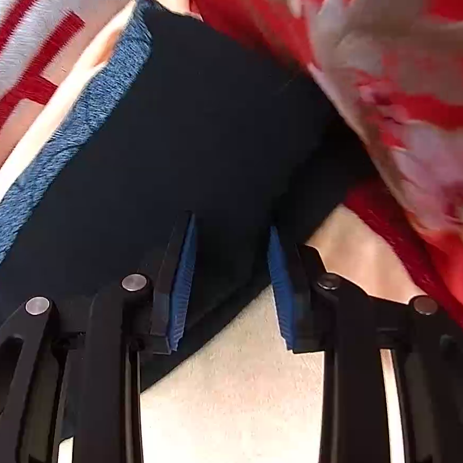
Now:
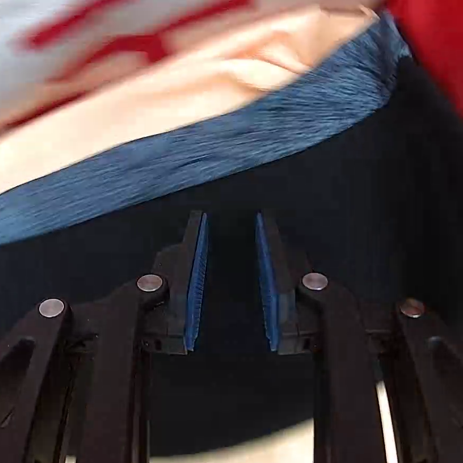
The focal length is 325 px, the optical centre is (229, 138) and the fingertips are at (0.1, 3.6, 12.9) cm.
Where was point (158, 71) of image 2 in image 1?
[53, 101]
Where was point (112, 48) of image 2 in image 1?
[7, 104]
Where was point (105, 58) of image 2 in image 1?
[9, 112]
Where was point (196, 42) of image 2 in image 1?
[67, 70]
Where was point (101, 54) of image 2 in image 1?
[4, 111]
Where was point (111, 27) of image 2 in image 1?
out of view
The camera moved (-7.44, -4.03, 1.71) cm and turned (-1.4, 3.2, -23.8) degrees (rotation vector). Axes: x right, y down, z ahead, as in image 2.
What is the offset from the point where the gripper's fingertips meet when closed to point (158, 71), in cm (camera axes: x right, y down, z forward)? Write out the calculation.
Same point in image 1: (53, 101)
Lens distortion: too large to triangulate
Depth by eye ≈ 16.7 cm
Right of the camera = (x − centre x) × depth ÷ focal length = (158 − 229) × 16.7 ÷ 325 = -3.6 cm
Down from the camera = (y − centre y) × depth ÷ focal length = (71 − 138) × 16.7 ÷ 325 = -3.4 cm
From the fingertips = (right, down, depth) − fingertips = (-3.6, -3.4, 16.7) − (0.1, 3.6, 12.9) = (-3.7, -7.0, 3.8) cm
Is that point where the fingertips would close? no
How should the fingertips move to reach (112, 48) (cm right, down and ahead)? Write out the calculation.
Same point in image 1: (7, 104)
Lens distortion: too large to triangulate
Depth by eye ≈ 14.7 cm
Right of the camera ≈ -5.7 cm
Down from the camera ≈ -4.4 cm
From the fingertips = (right, down, depth) − fingertips = (-5.7, -4.4, 14.7) − (0.1, 3.6, 12.9) = (-5.8, -8.0, 1.8) cm
Is that point where the fingertips would close? no
